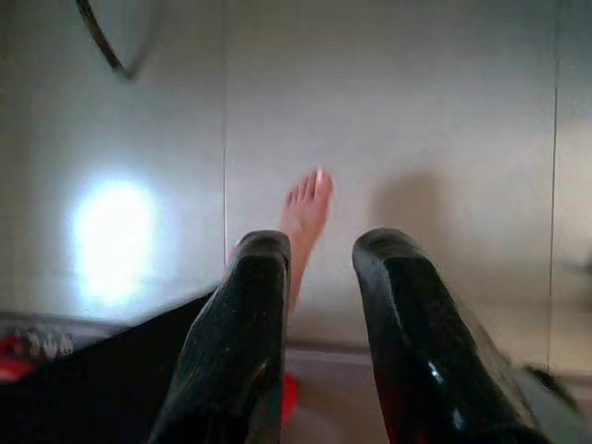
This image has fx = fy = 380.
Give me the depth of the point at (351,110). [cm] 65.3 centimeters
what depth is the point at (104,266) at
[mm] 818 millimeters
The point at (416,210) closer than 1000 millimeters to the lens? yes
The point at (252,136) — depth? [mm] 706 millimeters
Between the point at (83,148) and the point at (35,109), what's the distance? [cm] 16.9 centimeters
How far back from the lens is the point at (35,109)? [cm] 86.7 centimeters
